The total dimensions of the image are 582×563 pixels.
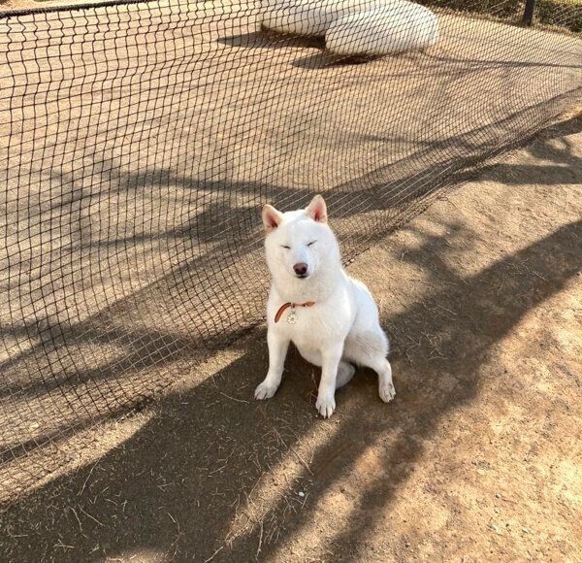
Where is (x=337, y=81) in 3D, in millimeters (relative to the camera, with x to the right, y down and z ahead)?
(661, -2875, 7445)

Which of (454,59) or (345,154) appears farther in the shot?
(454,59)

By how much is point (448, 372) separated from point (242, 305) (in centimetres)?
141

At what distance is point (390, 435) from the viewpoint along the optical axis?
2.77 meters

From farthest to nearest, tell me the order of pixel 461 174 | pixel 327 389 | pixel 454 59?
1. pixel 454 59
2. pixel 461 174
3. pixel 327 389

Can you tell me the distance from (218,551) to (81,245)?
105 inches

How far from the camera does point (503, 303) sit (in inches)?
147

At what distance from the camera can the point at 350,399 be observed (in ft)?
9.67

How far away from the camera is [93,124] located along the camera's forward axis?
228 inches

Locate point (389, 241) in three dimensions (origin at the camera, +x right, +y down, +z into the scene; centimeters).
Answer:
(82, -33, 430)

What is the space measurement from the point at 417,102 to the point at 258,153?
266 cm

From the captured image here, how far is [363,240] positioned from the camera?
169 inches

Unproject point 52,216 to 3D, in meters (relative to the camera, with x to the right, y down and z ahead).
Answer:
(-2.00, -0.54, 4.36)

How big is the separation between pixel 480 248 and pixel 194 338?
8.14ft

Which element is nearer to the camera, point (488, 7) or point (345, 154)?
point (345, 154)

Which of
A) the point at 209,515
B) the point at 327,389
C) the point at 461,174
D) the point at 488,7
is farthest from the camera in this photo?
the point at 488,7

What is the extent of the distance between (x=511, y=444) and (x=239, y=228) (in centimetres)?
263

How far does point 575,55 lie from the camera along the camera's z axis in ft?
29.7

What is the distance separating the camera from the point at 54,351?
3.10 meters

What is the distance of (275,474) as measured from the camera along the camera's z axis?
2561 mm

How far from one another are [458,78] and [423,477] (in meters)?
6.90

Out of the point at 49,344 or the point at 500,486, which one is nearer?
the point at 500,486

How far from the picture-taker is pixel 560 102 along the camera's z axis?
282 inches
